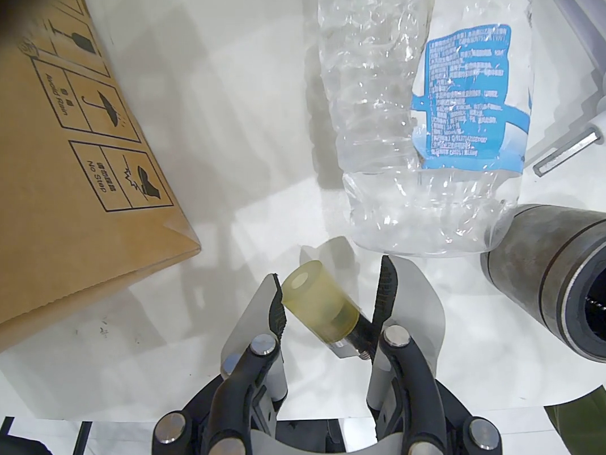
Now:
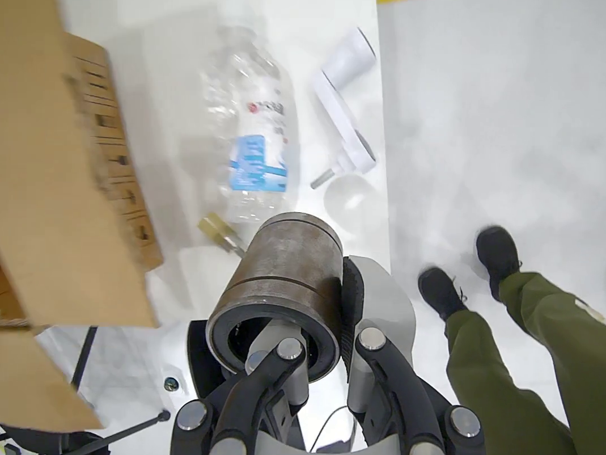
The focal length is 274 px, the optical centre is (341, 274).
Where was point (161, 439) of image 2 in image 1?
out of view
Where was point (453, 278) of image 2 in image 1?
hidden
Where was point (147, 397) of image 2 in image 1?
hidden
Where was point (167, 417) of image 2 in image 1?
out of view
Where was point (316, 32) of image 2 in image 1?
out of view
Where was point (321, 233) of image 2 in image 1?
moved
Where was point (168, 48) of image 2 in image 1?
out of view
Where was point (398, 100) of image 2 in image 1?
hidden
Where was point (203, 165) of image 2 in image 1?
[295, 142]
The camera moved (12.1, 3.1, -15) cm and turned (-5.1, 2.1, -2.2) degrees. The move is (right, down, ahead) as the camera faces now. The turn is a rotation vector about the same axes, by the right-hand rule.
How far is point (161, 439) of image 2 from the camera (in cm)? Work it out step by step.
Same point in image 1: out of view, so can't triangulate
Depth ~ 148.3 cm
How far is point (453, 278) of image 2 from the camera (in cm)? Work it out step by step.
Same point in image 1: hidden, so can't triangulate
Depth ~ 95.0 cm
